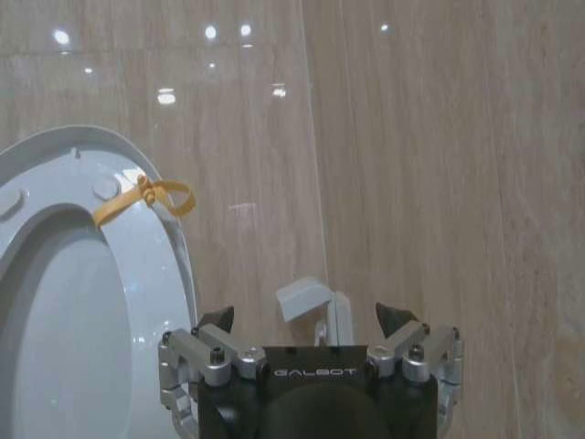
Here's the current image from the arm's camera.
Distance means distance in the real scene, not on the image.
Operator: Pixel column 376, row 18 to pixel column 402, row 27, how far?
Robot: 7.7 centimeters
Operator: Checking: how far is pixel column 402, row 27 from my camera right now?
Robot: Somewhere near 39.0 centimeters.
Operator: Is the gap between the camera and pixel column 80, row 161 smaller than 78 centimeters? Answer yes or no.
Robot: Yes
Operator: How much distance lies between pixel column 50, row 250 and pixel column 66, row 417, point to point?
Robot: Around 17.2 centimeters, point to point.
Operator: Depth estimate for pixel column 350, row 29, please.
Robot: Pixel column 350, row 29 sits about 54.3 centimeters away.
Operator: Along the viewing direction, how far away is pixel column 376, row 18?
Robot: Estimated at 45.2 centimeters.
Operator: is pixel column 66, row 417 closer than 80 centimeters to the camera
Answer yes or no.
Robot: Yes
